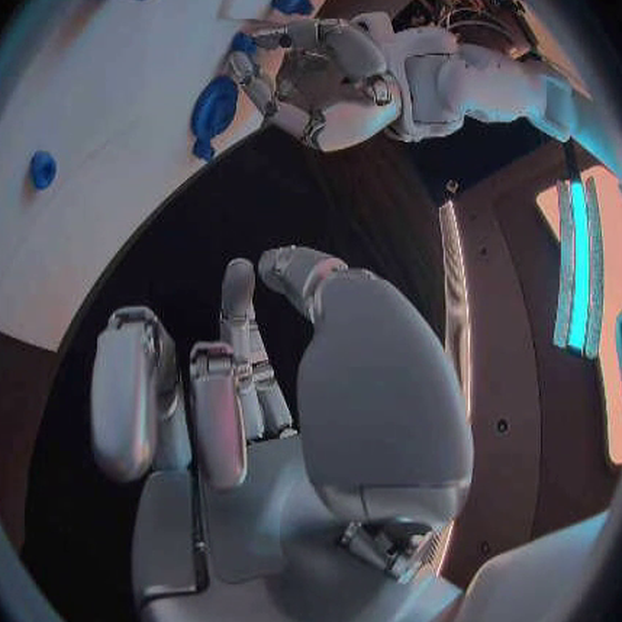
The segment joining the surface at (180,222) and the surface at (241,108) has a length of 14.5 cm.
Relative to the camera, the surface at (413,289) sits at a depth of 130.4 cm.
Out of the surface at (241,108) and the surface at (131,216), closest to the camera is the surface at (131,216).
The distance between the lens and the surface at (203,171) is 22.2 cm.
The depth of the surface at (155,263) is 18.6 cm.
